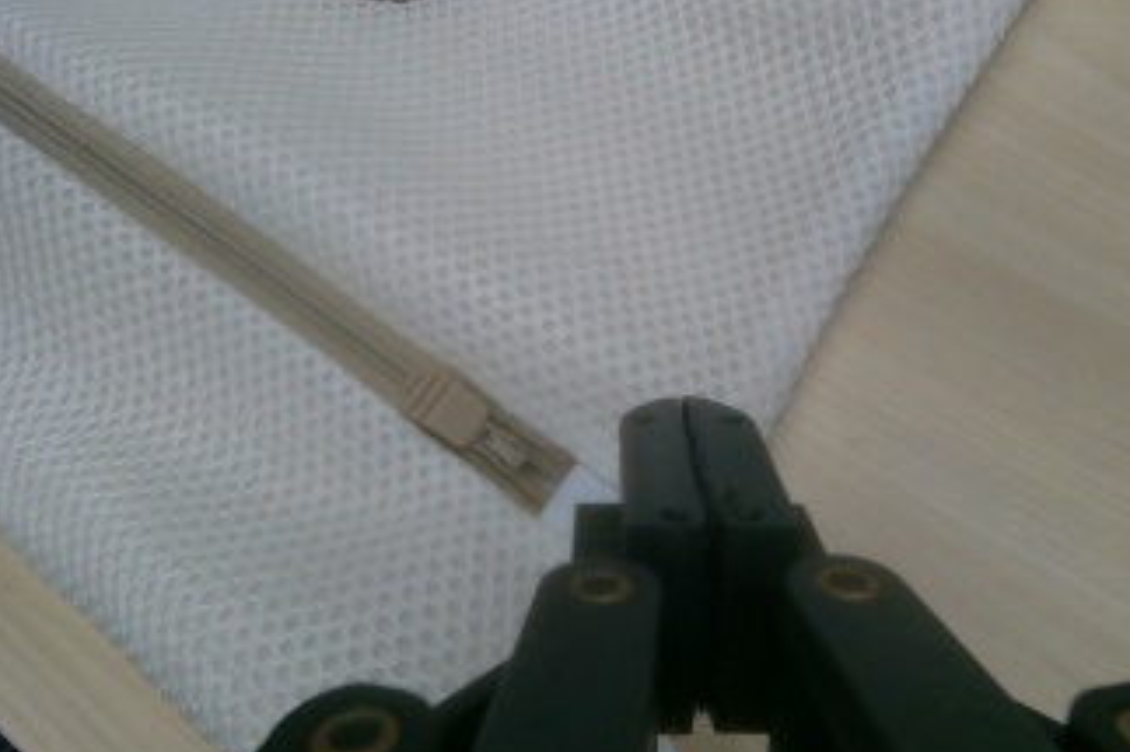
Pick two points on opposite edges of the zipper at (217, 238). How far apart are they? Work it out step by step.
Real span ≈ 1.3 cm
Edges: (201, 261), (234, 215)
Apparent span = √((234 − 201)² + (261 − 215)²) = 57 px
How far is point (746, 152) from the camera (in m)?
0.167
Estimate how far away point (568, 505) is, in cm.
14.9
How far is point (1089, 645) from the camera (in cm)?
13.7
